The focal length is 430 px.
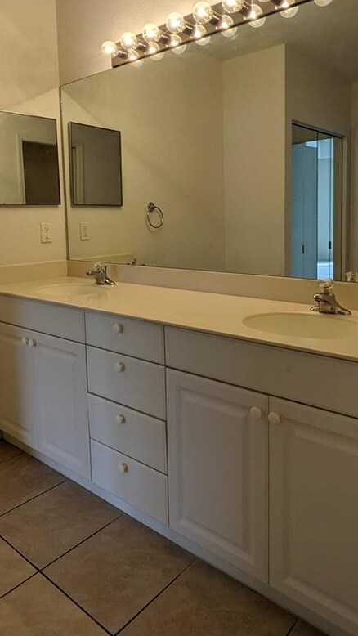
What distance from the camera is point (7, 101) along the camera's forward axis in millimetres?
2147

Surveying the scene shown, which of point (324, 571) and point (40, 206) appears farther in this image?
point (40, 206)

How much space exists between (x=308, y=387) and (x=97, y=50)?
6.60 feet

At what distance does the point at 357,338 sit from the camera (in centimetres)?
119

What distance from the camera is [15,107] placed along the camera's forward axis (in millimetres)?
2185

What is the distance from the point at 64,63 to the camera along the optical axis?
2.29 metres

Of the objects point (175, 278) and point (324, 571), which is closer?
point (324, 571)

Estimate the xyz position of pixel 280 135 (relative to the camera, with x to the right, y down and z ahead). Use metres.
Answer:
(0.40, -0.72, 1.60)

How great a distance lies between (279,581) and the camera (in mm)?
1298

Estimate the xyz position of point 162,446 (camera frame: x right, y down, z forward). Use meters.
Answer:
(-0.05, 0.42, 1.50)

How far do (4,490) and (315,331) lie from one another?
4.91 ft

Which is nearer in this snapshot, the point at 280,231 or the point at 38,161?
the point at 280,231

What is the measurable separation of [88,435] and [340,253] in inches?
46.8

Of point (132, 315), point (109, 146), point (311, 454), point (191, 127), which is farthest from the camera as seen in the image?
point (109, 146)

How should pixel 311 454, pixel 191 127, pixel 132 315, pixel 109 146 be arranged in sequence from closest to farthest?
pixel 311 454 → pixel 132 315 → pixel 191 127 → pixel 109 146

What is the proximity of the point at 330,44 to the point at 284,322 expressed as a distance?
1.00 m

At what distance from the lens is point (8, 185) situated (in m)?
2.22

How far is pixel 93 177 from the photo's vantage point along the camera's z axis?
2.32 m

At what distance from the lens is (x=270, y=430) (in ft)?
3.96

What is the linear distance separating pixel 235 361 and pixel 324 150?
86 cm

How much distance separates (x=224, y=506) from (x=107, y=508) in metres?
0.68

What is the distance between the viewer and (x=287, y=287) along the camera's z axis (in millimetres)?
1654

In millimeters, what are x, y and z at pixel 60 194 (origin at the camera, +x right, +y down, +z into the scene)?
(-680, -720, 2447)
